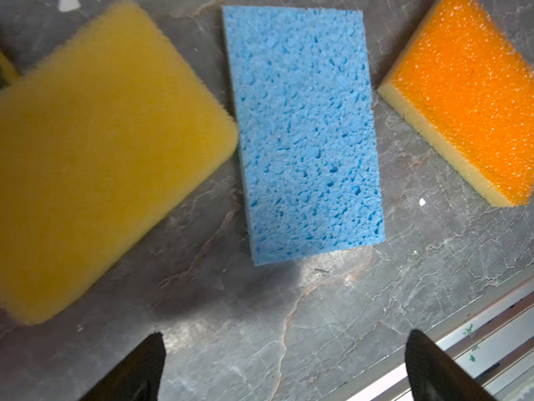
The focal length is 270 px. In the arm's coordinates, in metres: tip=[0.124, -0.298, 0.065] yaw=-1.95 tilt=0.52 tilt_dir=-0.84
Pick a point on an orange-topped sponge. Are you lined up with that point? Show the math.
Orange-topped sponge: pixel (461, 85)
Where the gripper would land: (260, 290)
Offset right in the picture ≈ 0.113 m
Offset up in the picture ≈ 0.108 m
Picture right, in the arm's axes = (cos(yaw), sin(yaw)) = (cos(-1.95), sin(-1.95)) = (-0.370, -0.929)
Picture up, in the arm's axes = (-sin(yaw), cos(yaw)) = (0.929, -0.370)
Move = offset right * picture right + offset up * picture up = 0.113 * (-0.370, -0.929) + 0.108 * (0.929, -0.370) = (0.059, -0.145) m
New position = tip + move = (0.124, -0.298) + (0.059, -0.145) = (0.183, -0.443) m
Length of the move = sqrt(0.059^2 + (-0.145)^2) = 0.157 m
Lined up (within 0.02 m)? 0.157 >= 0.02, so no
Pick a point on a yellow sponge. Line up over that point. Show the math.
Yellow sponge: pixel (56, 173)
Where the gripper would land: (260, 290)
Offset right in the picture ≈ -0.083 m
Offset up in the picture ≈ 0.058 m
Picture right, in the arm's axes = (cos(yaw), sin(yaw)) = (cos(-1.95), sin(-1.95)) = (-0.370, -0.929)
Picture up, in the arm's axes = (-sin(yaw), cos(yaw)) = (0.929, -0.370)
Move = offset right * picture right + offset up * picture up = -0.083 * (-0.370, -0.929) + 0.058 * (0.929, -0.370) = (0.085, 0.056) m
New position = tip + move = (0.124, -0.298) + (0.085, 0.056) = (0.209, -0.242) m
Length of the move = sqrt(0.085^2 + 0.056^2) = 0.102 m
Lined up before moving (within 0.02 m)? 0.102 >= 0.02, so no
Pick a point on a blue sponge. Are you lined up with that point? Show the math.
Blue sponge: pixel (296, 53)
Where the gripper would land: (260, 290)
Offset right in the picture ≈ 0.017 m
Offset up in the picture ≈ 0.119 m
Picture right, in the arm's axes = (cos(yaw), sin(yaw)) = (cos(-1.95), sin(-1.95)) = (-0.370, -0.929)
Picture up, in the arm's axes = (-sin(yaw), cos(yaw)) = (0.929, -0.370)
Move = offset right * picture right + offset up * picture up = 0.017 * (-0.370, -0.929) + 0.119 * (0.929, -0.370) = (0.104, -0.060) m
New position = tip + move = (0.124, -0.298) + (0.104, -0.060) = (0.228, -0.358) m
Length of the move = sqrt(0.104^2 + (-0.060)^2) = 0.120 m
Lined up (within 0.02 m)? 0.120 >= 0.02, so no
